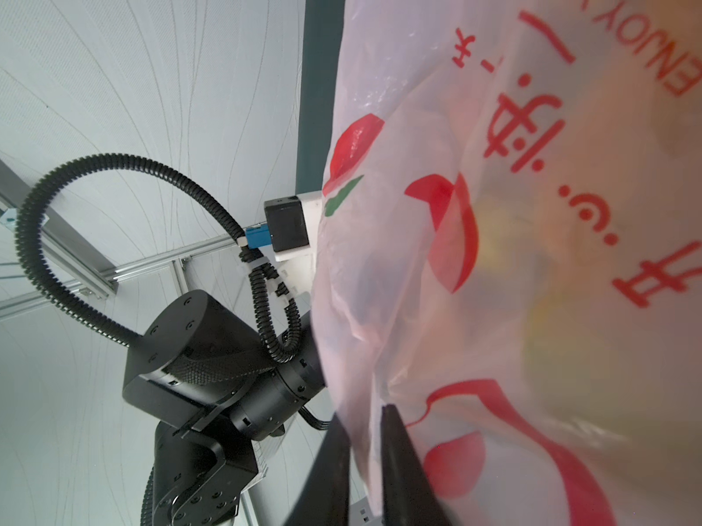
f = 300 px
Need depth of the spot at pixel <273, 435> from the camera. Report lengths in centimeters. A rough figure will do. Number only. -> 25
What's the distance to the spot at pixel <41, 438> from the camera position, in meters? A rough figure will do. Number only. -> 0.70
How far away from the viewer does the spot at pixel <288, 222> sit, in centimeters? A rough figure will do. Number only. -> 20
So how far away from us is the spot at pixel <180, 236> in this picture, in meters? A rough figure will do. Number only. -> 0.89
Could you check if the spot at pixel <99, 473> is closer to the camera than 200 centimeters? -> Yes
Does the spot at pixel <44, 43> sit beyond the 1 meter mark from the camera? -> No
